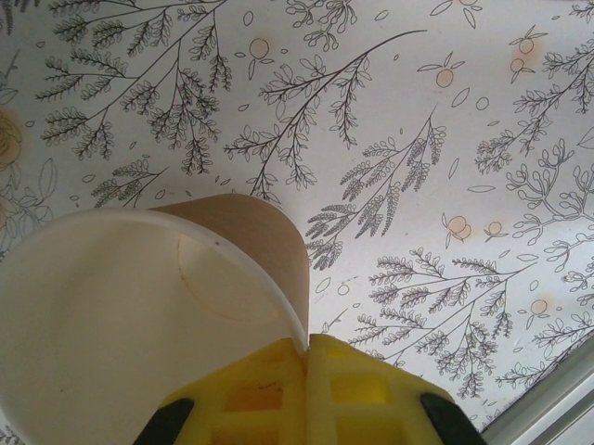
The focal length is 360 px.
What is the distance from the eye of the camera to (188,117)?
17.6 centimetres

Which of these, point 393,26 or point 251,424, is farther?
point 393,26

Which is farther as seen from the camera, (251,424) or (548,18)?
(548,18)

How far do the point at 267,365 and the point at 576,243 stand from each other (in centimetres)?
19.6

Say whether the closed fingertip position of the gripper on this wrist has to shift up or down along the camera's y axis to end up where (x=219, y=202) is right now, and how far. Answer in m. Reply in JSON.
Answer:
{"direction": "up", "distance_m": 0.043}

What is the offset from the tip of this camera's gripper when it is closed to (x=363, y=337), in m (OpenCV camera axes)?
(0.034, 0.031, 0.111)

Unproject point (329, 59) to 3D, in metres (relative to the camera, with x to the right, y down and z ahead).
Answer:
(0.014, -0.078, 0.171)

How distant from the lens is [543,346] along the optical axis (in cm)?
20.7

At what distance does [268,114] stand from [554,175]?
5.88 inches

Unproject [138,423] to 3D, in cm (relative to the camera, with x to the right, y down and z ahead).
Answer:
(-5.1, 6.3, 11.2)

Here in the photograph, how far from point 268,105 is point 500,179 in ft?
0.41

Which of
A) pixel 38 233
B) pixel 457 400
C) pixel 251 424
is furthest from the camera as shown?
pixel 457 400

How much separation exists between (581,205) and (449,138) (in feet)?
0.27

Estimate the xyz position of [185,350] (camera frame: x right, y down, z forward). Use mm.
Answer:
(-46, 52, 145)

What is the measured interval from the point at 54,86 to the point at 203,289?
122 mm

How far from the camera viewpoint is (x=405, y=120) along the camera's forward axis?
0.18 m

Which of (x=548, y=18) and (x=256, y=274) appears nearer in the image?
(x=256, y=274)

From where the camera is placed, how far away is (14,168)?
18.1 cm

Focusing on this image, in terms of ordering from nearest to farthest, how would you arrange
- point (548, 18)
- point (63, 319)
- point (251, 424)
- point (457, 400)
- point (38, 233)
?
point (251, 424) → point (38, 233) → point (63, 319) → point (548, 18) → point (457, 400)

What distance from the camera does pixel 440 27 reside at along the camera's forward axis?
0.551 ft

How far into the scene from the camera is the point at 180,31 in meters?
0.17

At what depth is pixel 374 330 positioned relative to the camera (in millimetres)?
203

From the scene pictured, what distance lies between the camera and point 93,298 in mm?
121

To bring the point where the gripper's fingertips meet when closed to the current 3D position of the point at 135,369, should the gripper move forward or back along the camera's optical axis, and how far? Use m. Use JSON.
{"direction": "forward", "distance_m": 0.031}

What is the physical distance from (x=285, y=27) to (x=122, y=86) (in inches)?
3.26

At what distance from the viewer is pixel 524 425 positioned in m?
0.22

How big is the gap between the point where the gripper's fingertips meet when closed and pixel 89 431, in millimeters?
69
